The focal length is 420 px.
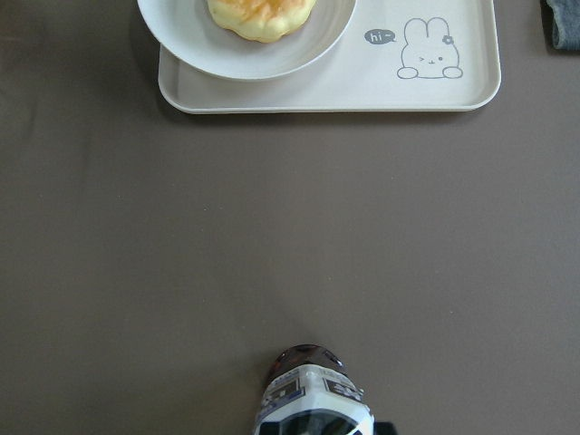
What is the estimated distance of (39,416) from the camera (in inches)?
13.28

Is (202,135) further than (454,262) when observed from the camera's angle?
Yes

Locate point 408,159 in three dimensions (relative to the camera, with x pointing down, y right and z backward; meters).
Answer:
(-0.051, 0.104, -0.371)

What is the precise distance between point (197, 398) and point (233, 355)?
44 millimetres

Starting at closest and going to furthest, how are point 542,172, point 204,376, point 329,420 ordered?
point 329,420
point 204,376
point 542,172

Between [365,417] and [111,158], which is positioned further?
[111,158]

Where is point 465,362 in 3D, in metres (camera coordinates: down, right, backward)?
(0.118, 0.141, -0.338)

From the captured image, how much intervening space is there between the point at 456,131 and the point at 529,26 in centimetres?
13.0

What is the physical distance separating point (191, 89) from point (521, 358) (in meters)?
0.364

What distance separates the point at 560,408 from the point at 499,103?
26.0 centimetres

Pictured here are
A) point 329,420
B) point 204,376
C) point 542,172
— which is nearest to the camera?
point 329,420

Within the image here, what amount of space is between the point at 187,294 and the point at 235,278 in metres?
0.042

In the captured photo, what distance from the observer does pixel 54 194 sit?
37.2cm

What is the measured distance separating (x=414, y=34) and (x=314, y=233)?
21.0 cm

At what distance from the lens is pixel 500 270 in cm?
35.1

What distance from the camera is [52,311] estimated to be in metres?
0.353

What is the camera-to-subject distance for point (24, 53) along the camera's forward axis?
398mm

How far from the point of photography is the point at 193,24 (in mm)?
386

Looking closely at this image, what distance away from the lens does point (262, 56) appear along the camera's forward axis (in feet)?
1.256

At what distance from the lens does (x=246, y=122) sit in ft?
1.249

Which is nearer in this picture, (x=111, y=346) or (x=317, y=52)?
(x=111, y=346)

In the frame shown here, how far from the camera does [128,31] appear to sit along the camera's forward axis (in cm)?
40.0

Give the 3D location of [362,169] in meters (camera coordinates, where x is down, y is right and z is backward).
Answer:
(-0.042, 0.063, -0.370)
